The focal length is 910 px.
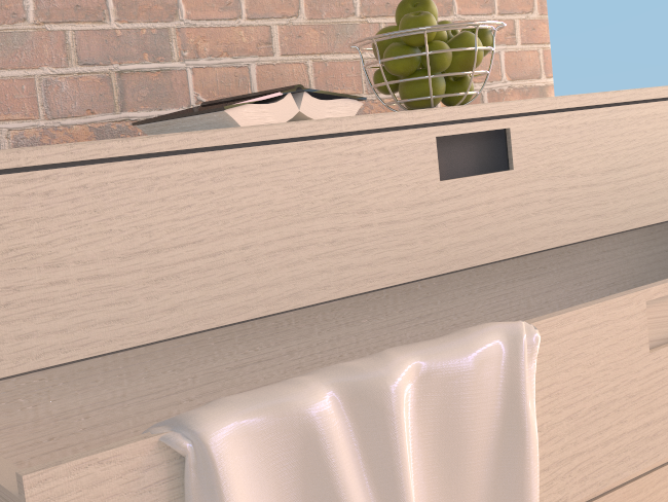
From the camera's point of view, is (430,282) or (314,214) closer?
(314,214)

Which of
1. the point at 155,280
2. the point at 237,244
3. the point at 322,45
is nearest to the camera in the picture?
the point at 155,280

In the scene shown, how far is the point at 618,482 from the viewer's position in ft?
3.53

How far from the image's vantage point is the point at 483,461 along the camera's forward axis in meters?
0.61

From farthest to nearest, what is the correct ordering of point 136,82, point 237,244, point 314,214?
point 136,82 → point 314,214 → point 237,244

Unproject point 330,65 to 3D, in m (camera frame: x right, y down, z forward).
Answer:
(-0.01, -0.28, 1.38)

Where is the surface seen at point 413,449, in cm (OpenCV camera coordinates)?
(5, 12, 58)

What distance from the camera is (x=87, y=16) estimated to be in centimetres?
114

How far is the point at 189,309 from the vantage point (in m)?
0.72

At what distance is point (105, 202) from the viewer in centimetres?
67

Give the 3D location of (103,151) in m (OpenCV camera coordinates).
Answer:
(-0.17, -0.07, 0.67)

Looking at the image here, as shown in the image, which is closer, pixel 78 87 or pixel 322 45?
pixel 78 87

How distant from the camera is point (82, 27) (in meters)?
1.13

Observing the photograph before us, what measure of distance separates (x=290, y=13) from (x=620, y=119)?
0.51 meters

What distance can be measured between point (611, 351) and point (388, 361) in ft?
0.75

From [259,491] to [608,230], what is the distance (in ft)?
2.21

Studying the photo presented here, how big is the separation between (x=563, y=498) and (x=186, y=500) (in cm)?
32

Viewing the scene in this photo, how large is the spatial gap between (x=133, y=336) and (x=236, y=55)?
2.23 ft

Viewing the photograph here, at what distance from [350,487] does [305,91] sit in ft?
1.61

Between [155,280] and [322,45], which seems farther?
[322,45]

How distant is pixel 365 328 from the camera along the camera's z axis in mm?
1020

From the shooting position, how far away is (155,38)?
1.20 metres

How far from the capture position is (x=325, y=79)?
1.37 metres
